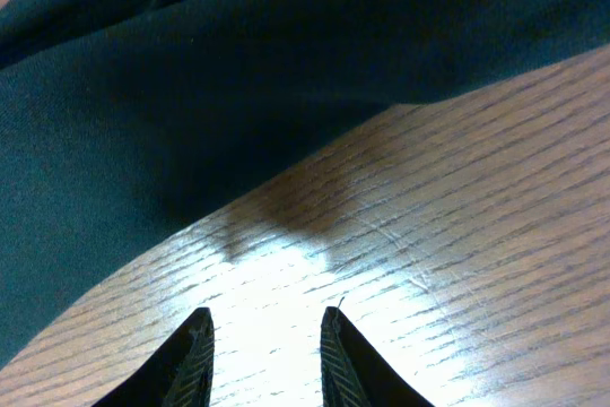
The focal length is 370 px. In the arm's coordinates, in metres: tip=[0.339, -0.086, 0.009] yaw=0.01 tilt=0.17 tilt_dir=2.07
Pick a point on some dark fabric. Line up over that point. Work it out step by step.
Dark fabric: at (116, 111)
Going straight down, the gripper lands at: (273, 293)
Offset right in the picture ≈ -0.042 m
Offset up in the picture ≈ 0.055 m
Picture right, in the arm's axes = (cos(yaw), sin(yaw)) = (cos(0.01), sin(0.01)) = (1.000, 0.010)
Picture up, in the arm's axes = (-sin(yaw), cos(yaw)) = (-0.010, 1.000)
Move = offset right * picture right + offset up * picture up = -0.042 * (1.000, 0.010) + 0.055 * (-0.010, 1.000) = (-0.043, 0.055) m
Target = tip + move = (0.339, -0.086) + (-0.043, 0.055) = (0.296, -0.031) m
Length of the move = sqrt((-0.043)^2 + 0.055^2) = 0.070 m
Lined up before moving (within 0.02 m)? 0.070 >= 0.02, so no
